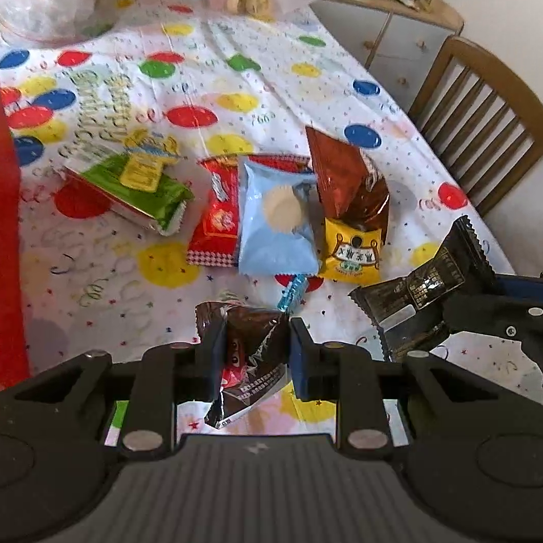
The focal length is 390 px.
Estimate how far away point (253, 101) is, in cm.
42.1
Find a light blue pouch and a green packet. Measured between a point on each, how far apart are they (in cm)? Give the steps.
Light blue pouch: at (275, 228), depth ≈ 28.0 cm
Green packet: at (96, 166), depth ≈ 29.2 cm
Gap across the image ≈ 15.4 cm
Depth gap = 29.2 - 28.0 = 1.2 cm
Total distance = √(gap across the image² + depth gap²) = √(15.4² + 1.2²) = 15.4 cm
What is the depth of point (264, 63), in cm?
48.7
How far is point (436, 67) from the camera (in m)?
0.984
